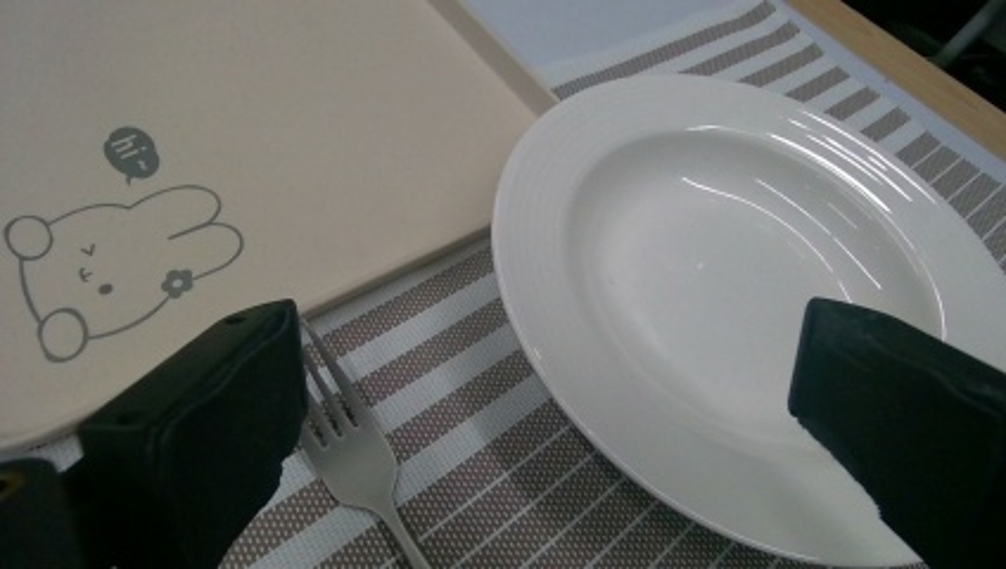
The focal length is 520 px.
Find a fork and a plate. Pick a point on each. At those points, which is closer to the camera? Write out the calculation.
Fork: at (349, 456), depth ≈ 17.1 cm
Plate: at (701, 207), depth ≈ 24.4 cm
Compare the depths: 17.1 < 24.4
Closer: fork
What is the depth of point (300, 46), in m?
0.271
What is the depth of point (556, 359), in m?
0.165
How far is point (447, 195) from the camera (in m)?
0.234
